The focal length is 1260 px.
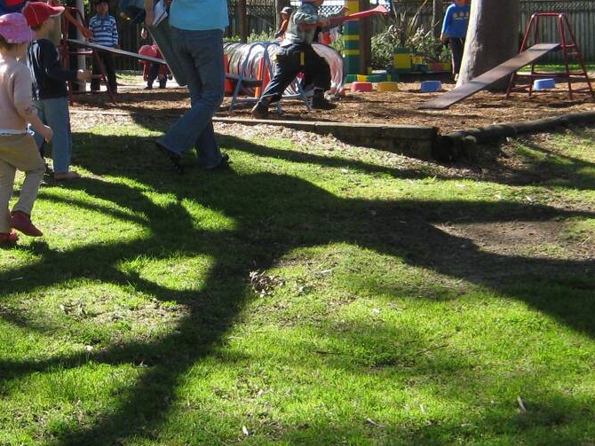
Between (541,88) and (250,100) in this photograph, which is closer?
(250,100)

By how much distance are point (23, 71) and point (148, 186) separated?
6.35 feet

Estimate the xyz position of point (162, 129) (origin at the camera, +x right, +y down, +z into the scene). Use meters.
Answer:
(-1.18, -0.82, 11.07)

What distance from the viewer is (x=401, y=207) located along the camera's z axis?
8.89 meters

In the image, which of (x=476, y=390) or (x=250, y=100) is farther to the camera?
(x=250, y=100)

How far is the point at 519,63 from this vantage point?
15.2 m

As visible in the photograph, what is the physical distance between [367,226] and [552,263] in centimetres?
124

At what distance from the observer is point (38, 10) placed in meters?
7.88

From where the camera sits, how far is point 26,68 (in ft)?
23.8

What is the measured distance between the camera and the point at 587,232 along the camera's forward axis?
8.47 m

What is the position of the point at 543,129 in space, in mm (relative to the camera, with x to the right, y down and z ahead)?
(2426, -938, 12898)

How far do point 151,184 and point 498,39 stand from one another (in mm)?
9275

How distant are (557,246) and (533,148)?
13.1ft

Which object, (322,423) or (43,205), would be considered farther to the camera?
(43,205)

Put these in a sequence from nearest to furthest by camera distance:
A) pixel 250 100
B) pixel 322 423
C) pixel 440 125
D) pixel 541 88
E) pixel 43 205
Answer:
pixel 322 423 < pixel 43 205 < pixel 440 125 < pixel 250 100 < pixel 541 88

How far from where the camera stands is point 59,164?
892 cm

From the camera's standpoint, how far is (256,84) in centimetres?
1637

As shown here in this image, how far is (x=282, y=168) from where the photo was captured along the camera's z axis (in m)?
9.65

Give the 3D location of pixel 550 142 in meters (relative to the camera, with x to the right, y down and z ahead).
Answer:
(2.38, -0.78, 12.38)

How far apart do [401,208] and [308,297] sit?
216 cm

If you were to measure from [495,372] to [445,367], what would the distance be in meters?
0.22

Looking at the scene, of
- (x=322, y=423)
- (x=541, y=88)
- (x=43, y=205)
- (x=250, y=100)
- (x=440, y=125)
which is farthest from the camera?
(x=541, y=88)

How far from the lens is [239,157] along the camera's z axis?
9960 mm
